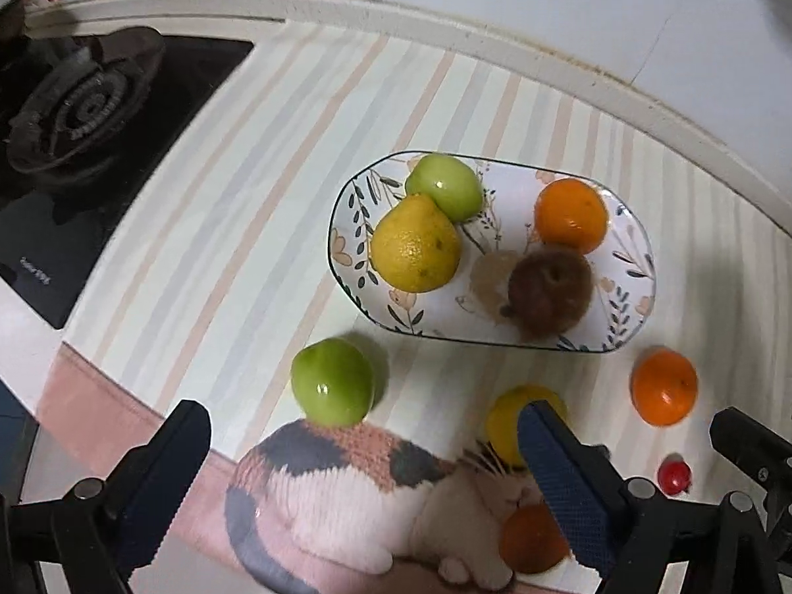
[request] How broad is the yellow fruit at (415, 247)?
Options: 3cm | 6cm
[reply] 6cm
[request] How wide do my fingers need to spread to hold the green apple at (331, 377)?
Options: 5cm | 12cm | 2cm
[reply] 5cm
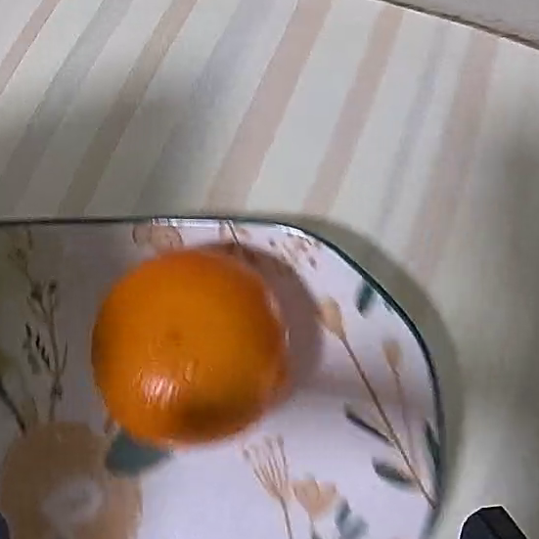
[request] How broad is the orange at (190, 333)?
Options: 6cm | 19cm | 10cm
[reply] 6cm
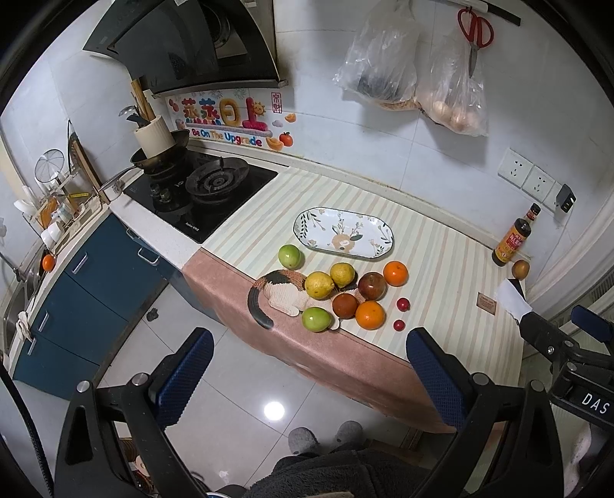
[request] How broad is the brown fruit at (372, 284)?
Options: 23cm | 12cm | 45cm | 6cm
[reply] 6cm
